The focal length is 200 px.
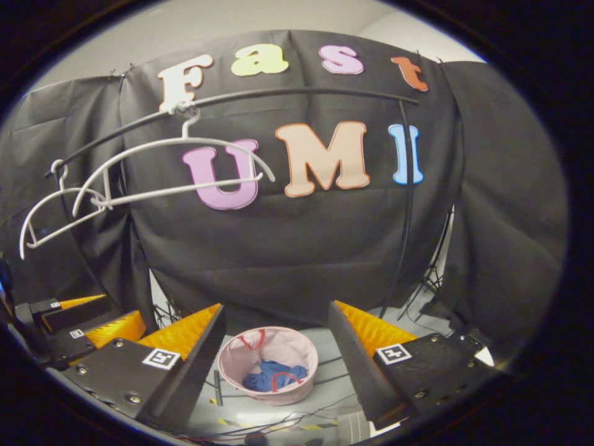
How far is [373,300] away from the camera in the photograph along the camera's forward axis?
1.017 m

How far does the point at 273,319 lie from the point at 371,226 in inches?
29.94

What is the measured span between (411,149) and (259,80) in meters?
0.634

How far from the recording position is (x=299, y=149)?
2.185ft

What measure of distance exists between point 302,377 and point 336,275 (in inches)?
24.09

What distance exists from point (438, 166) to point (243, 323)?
4.512 ft

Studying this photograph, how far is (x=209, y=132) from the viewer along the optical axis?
62.9cm

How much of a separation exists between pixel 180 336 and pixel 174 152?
81.3 centimetres

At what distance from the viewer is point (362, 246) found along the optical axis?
84.7 centimetres

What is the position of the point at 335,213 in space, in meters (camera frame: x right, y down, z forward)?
(0.154, -0.043, 0.777)

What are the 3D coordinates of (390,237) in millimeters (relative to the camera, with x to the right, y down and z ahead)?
(432, 72, 835)

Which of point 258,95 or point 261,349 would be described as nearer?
point 258,95

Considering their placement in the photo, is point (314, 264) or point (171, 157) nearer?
point (171, 157)

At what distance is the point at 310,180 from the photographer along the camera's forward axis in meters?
0.720

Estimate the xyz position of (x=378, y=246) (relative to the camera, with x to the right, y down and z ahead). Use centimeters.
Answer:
(37.6, 12.0, 85.1)

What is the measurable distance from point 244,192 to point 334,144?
1.303ft

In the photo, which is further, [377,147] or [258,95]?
[377,147]

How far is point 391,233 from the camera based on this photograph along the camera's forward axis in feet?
2.719

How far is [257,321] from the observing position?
3.229 feet

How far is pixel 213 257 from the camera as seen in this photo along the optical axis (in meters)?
0.799

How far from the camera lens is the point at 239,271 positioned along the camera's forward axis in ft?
2.716
